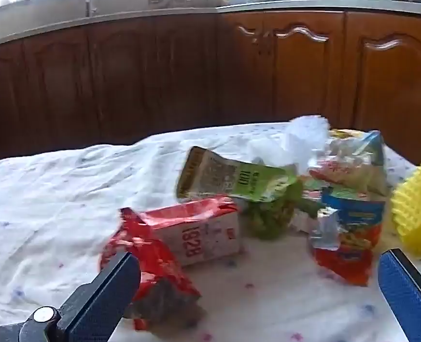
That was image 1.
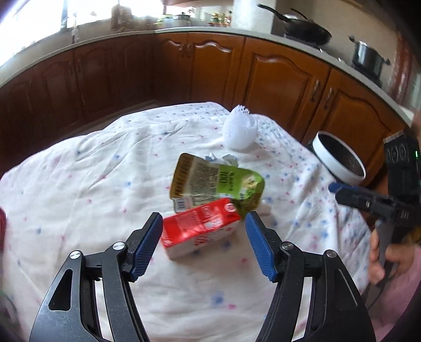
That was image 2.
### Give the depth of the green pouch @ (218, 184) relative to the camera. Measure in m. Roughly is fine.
0.2 metres

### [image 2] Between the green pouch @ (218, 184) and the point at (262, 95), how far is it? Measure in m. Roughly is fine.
0.7 metres

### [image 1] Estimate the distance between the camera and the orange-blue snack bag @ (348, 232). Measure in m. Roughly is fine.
0.2 metres

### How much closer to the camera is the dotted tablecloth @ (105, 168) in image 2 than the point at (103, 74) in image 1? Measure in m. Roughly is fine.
1.1 metres

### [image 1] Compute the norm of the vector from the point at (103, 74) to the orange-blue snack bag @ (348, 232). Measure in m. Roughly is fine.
1.4 metres

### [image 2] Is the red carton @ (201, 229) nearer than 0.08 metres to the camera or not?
no

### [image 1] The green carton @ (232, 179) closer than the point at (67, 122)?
yes

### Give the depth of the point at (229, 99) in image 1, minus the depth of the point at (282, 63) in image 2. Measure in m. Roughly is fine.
1.0 metres

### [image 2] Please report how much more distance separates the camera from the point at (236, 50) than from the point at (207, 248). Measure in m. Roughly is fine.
0.5 metres

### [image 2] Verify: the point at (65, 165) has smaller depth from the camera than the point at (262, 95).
yes

